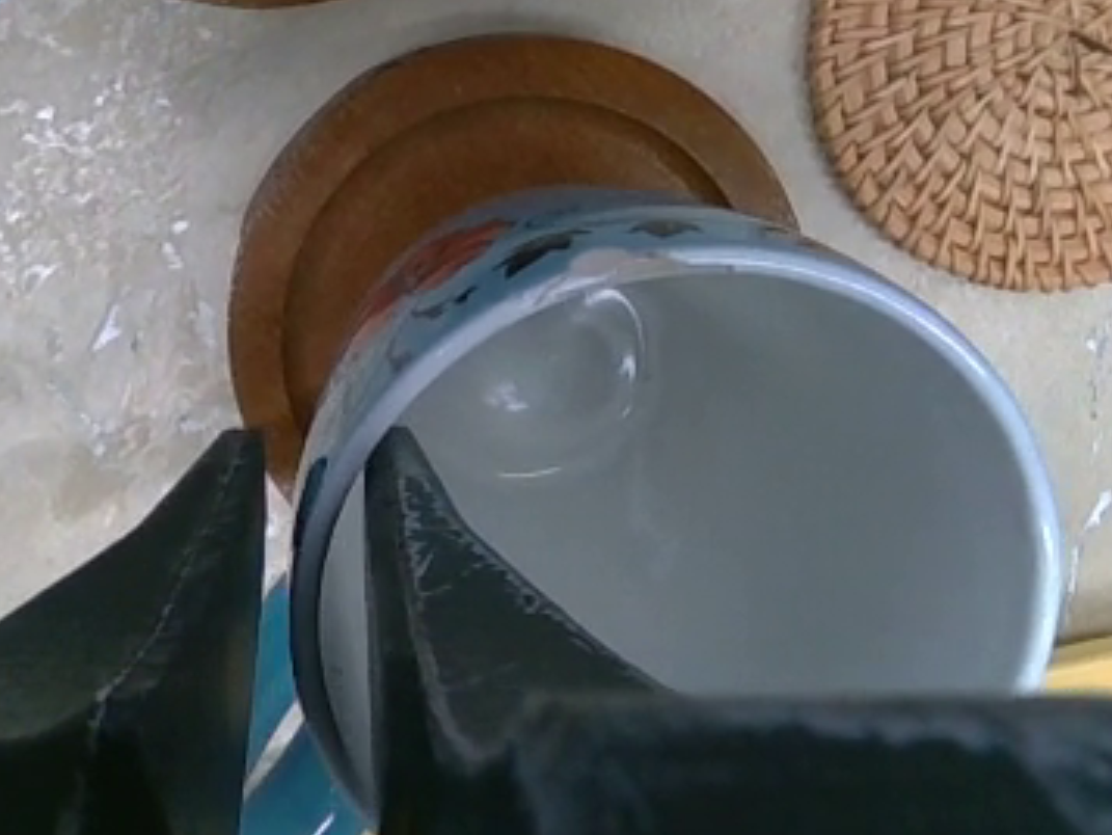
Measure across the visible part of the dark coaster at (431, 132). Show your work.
Actual size ≈ 9.6 cm
Edges: (229, 334), (694, 87)
Size in the image = √((694 − 229)² + (334 − 87)²) = 527 px
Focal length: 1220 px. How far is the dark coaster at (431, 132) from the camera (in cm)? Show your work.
Distance from the camera = focal length × actual size / size in the image = 1220 × 9.6 / 527 = 22.2 cm
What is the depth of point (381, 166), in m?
0.22
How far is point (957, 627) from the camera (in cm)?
14.0
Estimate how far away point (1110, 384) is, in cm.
24.8
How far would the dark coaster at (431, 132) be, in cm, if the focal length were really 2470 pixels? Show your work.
Distance from the camera = focal length × actual size / size in the image = 2470 × 9.6 / 527 = 45.0 cm
